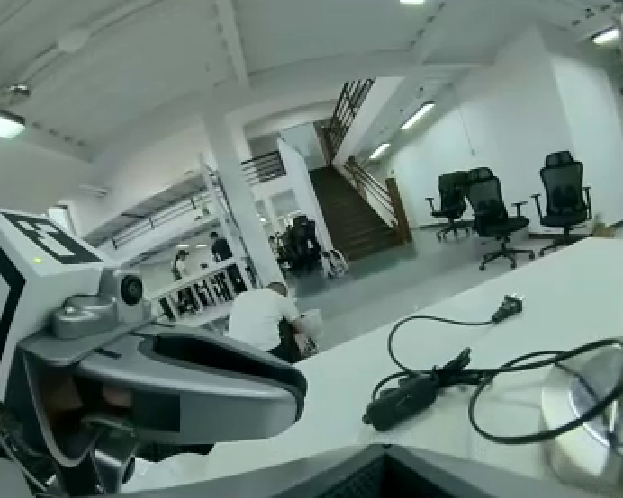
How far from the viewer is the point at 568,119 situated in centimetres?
227.5

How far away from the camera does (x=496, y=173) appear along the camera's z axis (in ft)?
11.824

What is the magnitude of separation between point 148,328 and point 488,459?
239mm

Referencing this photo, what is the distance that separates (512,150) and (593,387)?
4.315 meters

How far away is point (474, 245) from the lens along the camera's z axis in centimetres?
361.7

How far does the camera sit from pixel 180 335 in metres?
0.163

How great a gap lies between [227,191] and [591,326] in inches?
125.09

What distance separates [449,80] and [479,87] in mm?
621

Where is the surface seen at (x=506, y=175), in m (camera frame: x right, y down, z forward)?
(2.753, -1.243, 3.398)

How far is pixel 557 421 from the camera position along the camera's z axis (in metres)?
0.093

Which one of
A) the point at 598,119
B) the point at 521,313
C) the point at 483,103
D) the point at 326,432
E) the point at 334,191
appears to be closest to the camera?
the point at 326,432

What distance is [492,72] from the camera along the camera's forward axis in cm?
312.4

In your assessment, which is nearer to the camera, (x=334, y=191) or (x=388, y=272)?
(x=388, y=272)

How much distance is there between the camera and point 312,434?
0.768 ft

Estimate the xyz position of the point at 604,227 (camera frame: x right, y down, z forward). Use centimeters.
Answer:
(339.6, -50.8, 215.0)

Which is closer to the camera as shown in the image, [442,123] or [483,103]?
[483,103]

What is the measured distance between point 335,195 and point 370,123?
1490mm

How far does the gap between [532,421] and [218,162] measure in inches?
130.27

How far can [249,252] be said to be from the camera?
3.040 m

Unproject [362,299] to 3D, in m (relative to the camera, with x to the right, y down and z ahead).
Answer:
(0.609, 0.601, 3.229)

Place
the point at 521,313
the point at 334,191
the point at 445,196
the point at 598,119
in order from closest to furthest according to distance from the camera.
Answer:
the point at 521,313, the point at 598,119, the point at 445,196, the point at 334,191

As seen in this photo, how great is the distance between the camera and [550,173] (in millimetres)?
2403
